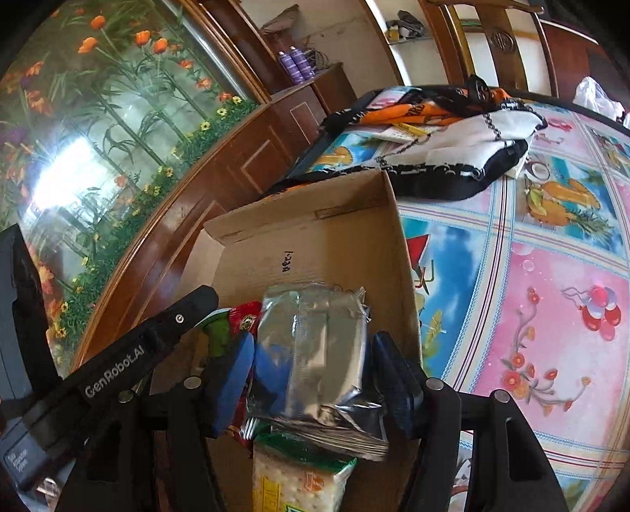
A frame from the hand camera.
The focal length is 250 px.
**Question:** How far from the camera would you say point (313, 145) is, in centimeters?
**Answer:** 36.9

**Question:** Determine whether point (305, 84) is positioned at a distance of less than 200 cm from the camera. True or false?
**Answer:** True.

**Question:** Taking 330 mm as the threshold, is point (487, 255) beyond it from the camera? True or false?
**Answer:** False.

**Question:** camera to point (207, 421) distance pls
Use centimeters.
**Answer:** 5.7

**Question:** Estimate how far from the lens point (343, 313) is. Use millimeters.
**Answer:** 111

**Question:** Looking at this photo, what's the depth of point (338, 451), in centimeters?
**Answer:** 7.7

